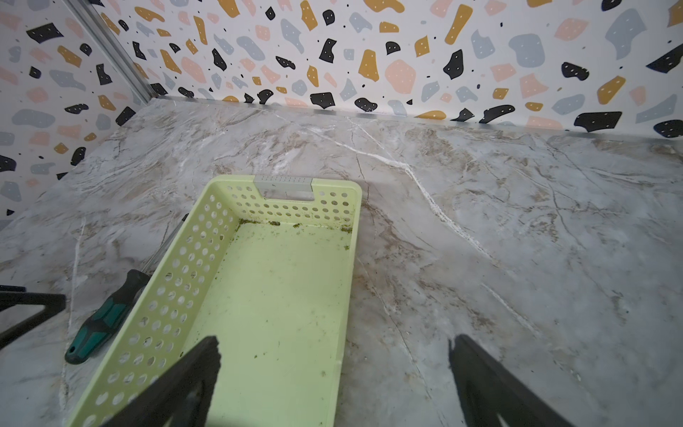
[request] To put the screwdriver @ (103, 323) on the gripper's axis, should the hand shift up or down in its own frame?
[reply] Shift down.
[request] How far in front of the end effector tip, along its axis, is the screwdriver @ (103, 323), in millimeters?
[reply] Approx. 147 mm.
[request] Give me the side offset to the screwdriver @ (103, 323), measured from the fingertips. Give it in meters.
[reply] Estimate: 0.286 m to the left.
